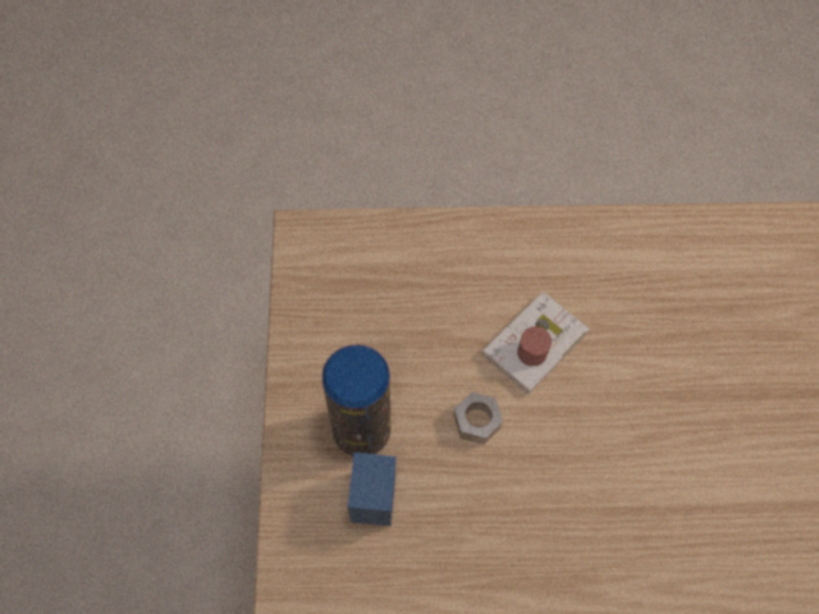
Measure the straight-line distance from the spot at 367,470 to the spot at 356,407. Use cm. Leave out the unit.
8.1
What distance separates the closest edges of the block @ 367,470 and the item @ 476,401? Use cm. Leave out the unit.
6.6
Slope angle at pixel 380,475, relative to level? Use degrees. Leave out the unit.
0
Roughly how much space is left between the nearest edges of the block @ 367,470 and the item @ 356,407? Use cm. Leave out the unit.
1.1
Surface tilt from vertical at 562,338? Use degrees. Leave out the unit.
90
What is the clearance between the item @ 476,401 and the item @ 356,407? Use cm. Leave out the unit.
5.8
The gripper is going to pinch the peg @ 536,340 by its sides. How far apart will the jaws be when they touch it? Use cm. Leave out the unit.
2.9
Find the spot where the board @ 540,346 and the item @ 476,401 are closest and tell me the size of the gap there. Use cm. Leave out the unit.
3.1
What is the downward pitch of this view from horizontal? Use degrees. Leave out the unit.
63
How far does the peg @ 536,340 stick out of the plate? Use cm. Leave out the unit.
2.7
